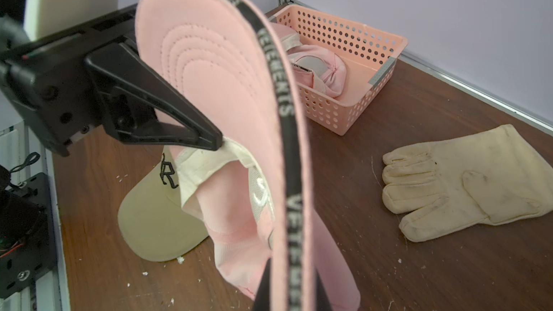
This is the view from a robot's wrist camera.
[request] Is the pale glove @ (481, 178) closest to the left or right edge of the photo?
[reply] right
[request] The gripper is over the pale glove @ (481, 178) and must go to the pink baseball cap @ (206, 37). Which way across the image should it move, right or left?
[reply] left
[request] Reading the picture as a north-up map, is the pink baseball cap @ (206, 37) further north than the pale glove @ (481, 178)?
[reply] yes
[request] In a Cartesian frame with y pointing up over the image, would subtracting the y of the pale glove @ (481, 178) from the y of the pink baseball cap @ (206, 37) give a positive or negative number?
[reply] positive
[request] Facing the lens head-on, would the pink perforated basket @ (366, 48) be off to your left or right?
[reply] left
[request] If the arm drove the camera straight at either of the pale glove @ (481, 178) or the pink baseball cap @ (206, 37) at the same speed, which would leave more time to stop before impact?
[reply] the pale glove
